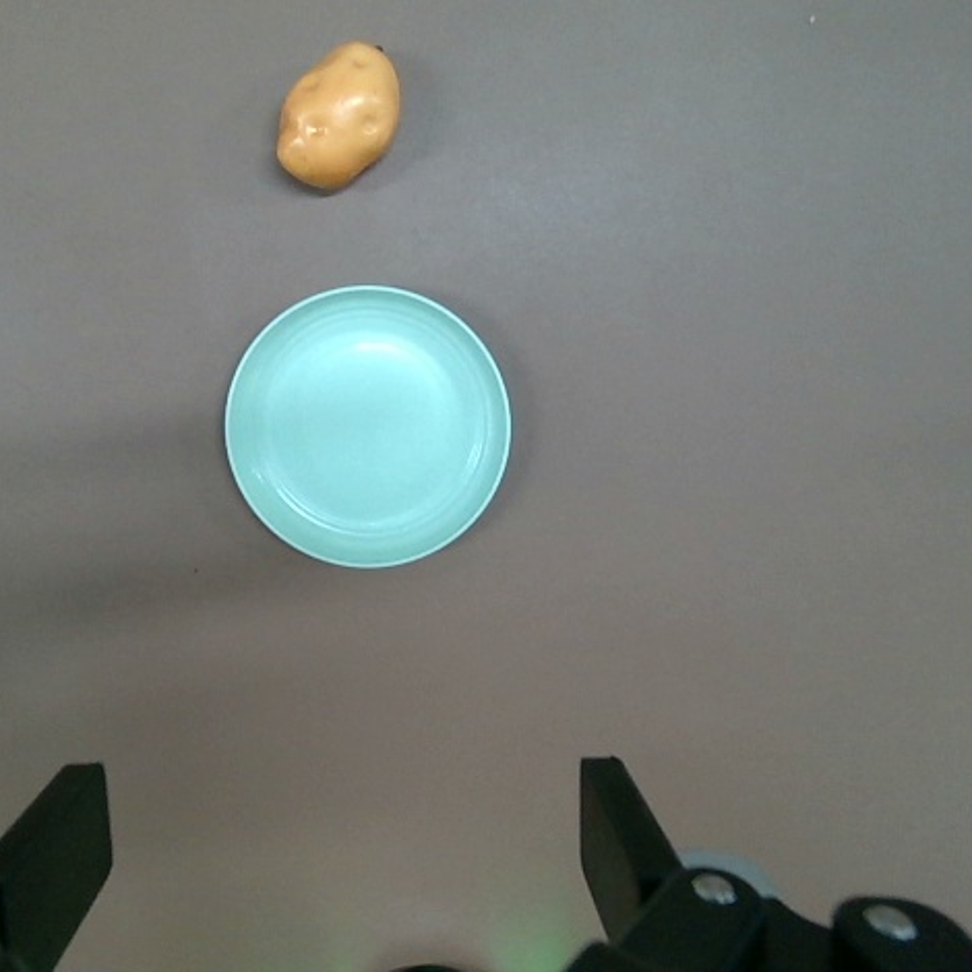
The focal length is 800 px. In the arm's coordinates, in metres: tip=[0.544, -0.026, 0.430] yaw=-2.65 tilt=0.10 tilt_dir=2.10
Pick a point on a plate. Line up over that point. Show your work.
Plate: at (367, 424)
Going straight down, the gripper lands at: (387, 418)
Gap right in the picture ≈ -0.015 m
Gap up in the picture ≈ -0.005 m
Picture right, in the arm's axes = (cos(yaw), sin(yaw)) = (cos(-2.65), sin(-2.65)) = (-0.882, -0.472)
Picture up, in the arm's axes = (-sin(yaw), cos(yaw)) = (0.472, -0.882)
Move = gap right × picture right + gap up × picture up = -0.015 × (-0.882, -0.472) + (-0.005) × (0.472, -0.882) = (0.011, 0.011) m
New position = tip + move = (0.544, -0.026) + (0.011, 0.011) = (0.555, -0.015) m
Length of the move = √(0.011² + 0.011²) = 0.016 m
Lined up to begin with (within 0.02 m)? 0.016 < 0.02, so yes
